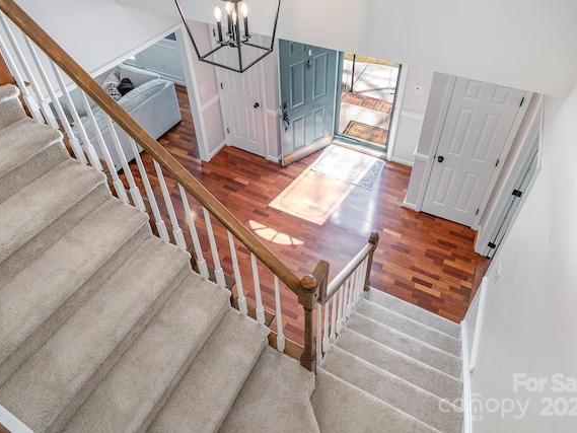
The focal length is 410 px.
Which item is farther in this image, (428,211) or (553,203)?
(428,211)

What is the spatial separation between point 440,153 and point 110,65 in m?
3.54

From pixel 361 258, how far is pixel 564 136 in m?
1.51

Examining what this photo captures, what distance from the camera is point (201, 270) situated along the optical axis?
2301mm

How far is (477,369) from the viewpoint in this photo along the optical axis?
262cm

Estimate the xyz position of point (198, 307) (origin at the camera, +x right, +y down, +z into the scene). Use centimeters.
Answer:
(-48, 49, 220)

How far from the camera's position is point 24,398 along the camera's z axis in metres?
1.65

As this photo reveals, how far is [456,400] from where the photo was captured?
2.77 metres

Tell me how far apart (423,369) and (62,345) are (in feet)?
7.69

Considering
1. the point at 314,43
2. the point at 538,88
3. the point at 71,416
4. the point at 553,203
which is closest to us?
the point at 71,416

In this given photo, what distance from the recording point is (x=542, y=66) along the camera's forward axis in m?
2.68

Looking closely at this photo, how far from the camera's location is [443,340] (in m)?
3.47

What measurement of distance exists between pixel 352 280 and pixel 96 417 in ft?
6.71

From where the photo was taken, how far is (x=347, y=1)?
9.89ft

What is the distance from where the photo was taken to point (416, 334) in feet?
11.5

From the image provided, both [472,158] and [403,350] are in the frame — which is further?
[472,158]

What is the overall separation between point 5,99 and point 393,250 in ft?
12.4

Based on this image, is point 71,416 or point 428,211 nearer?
point 71,416

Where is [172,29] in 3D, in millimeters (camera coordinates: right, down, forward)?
(-1281, -2069, 4577)

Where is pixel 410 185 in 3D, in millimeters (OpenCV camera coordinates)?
(1499, -387, 5050)

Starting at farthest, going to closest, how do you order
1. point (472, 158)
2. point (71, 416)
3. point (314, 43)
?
point (472, 158)
point (314, 43)
point (71, 416)

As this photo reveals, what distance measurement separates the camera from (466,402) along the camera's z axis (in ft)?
8.63

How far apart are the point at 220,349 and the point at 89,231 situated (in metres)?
0.91
